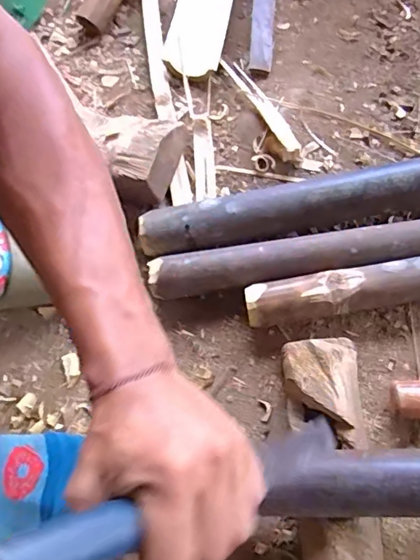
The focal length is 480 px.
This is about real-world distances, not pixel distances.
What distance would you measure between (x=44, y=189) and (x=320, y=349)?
0.275 metres

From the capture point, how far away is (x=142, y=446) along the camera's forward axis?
249 millimetres

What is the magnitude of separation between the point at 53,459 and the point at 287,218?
0.310 meters

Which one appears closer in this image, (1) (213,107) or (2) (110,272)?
(2) (110,272)

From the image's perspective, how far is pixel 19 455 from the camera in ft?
1.406

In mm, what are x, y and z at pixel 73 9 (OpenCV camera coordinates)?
(-194, -409, 773)

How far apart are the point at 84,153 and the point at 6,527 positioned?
0.300 meters

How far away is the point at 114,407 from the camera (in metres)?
0.275

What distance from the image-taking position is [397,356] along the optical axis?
47.6 centimetres

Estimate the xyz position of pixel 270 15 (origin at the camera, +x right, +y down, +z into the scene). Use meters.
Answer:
(0.091, -0.372, 0.667)

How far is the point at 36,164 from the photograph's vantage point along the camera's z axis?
307 millimetres

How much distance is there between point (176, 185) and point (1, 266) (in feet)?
0.665

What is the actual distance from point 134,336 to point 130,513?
0.326 feet

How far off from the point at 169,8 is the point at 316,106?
0.281 m

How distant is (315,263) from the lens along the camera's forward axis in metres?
0.499

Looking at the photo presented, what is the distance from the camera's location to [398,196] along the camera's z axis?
0.505 metres

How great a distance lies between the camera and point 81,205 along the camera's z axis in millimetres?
312

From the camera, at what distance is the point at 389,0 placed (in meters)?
0.678

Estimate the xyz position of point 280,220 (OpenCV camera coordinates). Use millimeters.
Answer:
(80, -64, 509)

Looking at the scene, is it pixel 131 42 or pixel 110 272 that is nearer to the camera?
pixel 110 272
